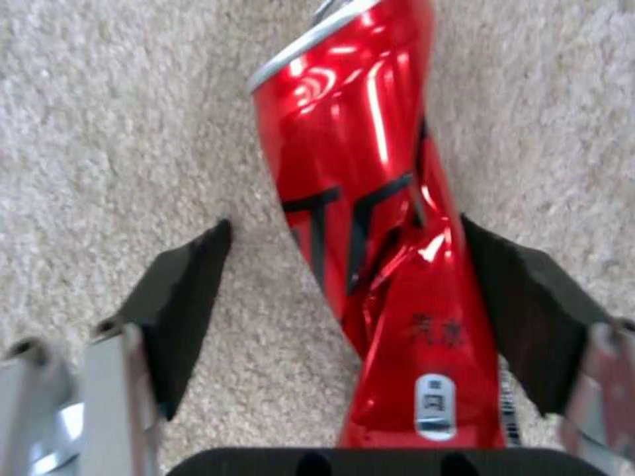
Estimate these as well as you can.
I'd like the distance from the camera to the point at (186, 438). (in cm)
~13.5 cm

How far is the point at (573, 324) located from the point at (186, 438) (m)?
~0.139 m

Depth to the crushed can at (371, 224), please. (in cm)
~10.0 cm

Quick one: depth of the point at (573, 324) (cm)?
~7.7 cm

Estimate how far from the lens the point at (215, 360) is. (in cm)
~13.3 cm

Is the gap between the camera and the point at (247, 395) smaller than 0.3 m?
Yes

